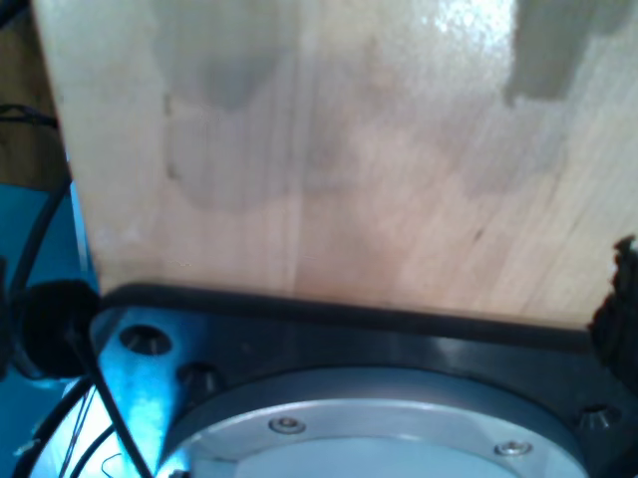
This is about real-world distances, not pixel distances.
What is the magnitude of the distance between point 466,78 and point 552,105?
0.016m

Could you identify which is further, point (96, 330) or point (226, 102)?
point (96, 330)

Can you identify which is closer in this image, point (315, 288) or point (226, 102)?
point (226, 102)

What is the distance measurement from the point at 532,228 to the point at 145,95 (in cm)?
7.7

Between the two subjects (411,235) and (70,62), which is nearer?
(70,62)

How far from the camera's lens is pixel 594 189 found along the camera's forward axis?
0.371 ft

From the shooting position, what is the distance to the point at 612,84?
0.099 m

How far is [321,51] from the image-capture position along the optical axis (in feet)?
0.319

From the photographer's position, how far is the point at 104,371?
15.2cm

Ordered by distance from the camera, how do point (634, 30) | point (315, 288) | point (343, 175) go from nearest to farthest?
point (634, 30)
point (343, 175)
point (315, 288)

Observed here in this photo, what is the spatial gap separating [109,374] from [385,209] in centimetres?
8.4

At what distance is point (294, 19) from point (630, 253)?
82mm

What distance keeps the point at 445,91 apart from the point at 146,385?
0.105 meters

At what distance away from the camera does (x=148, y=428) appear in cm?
17.0

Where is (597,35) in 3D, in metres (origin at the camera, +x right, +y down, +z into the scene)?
(0.043, -0.032, 0.093)

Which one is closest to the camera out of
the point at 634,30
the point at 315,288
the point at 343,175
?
the point at 634,30

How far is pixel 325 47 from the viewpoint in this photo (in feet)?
0.318

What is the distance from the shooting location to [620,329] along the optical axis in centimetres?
12.7

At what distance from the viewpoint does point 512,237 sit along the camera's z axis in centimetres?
12.2

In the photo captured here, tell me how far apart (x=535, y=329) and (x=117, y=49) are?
0.346 feet

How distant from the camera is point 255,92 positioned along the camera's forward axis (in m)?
0.103

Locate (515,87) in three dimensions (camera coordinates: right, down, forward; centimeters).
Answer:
(3.3, -2.5, 10.0)

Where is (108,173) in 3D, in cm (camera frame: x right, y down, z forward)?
(-4.0, -1.3, 11.7)
